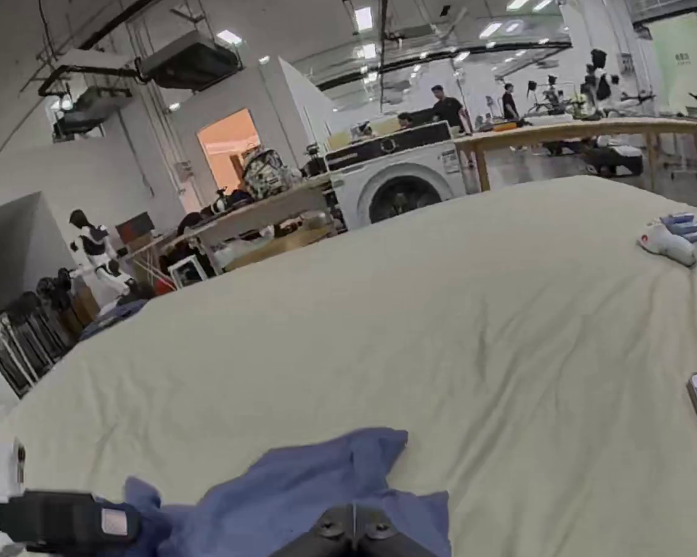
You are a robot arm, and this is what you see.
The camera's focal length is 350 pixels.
Looking at point x=525, y=409 and point x=143, y=116, the one further back is point x=143, y=116.
The estimated depth of point x=214, y=180 from the camera is 6.41 m.
The distance between the lens and point x=216, y=130 is 6.21 m.
From the viewpoint of this photo, point x=146, y=536 is 0.21 m away.
The depth of point x=346, y=56 is 7.41 m.
